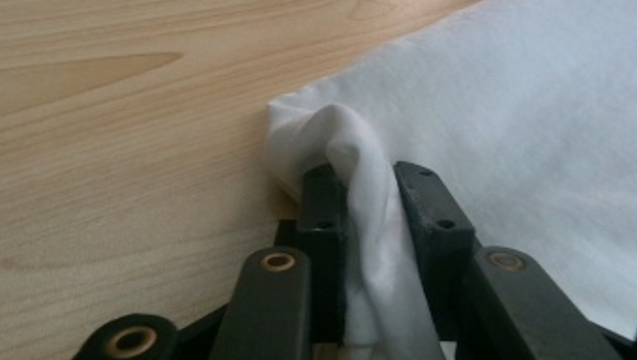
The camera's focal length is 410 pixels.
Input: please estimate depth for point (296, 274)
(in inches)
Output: Estimated at 2.7 in.
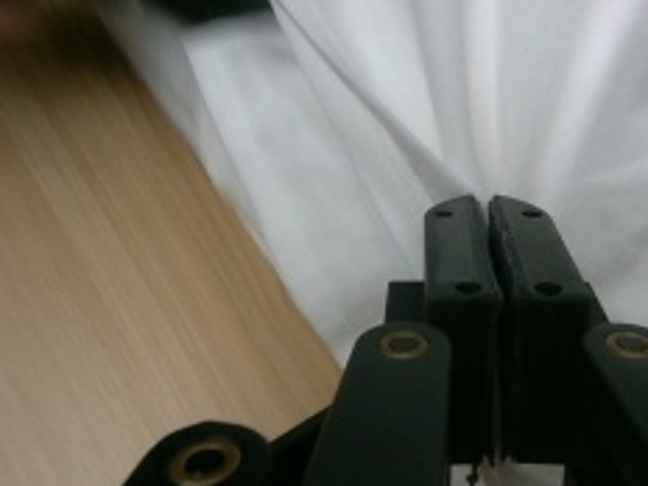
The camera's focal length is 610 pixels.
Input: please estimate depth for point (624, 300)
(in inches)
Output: Estimated at 5.3 in.
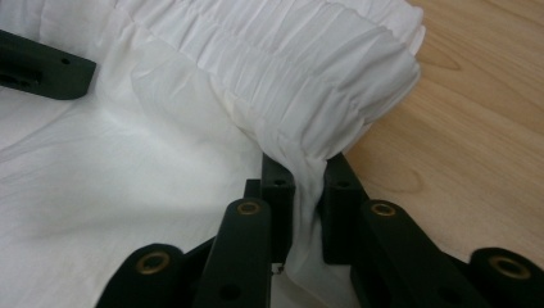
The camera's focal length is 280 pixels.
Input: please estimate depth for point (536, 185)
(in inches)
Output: Estimated at 4.3 in.
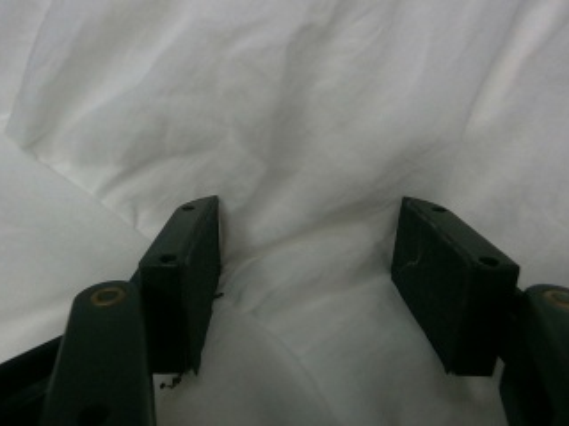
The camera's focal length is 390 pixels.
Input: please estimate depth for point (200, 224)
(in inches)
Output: Estimated at 3.5 in.
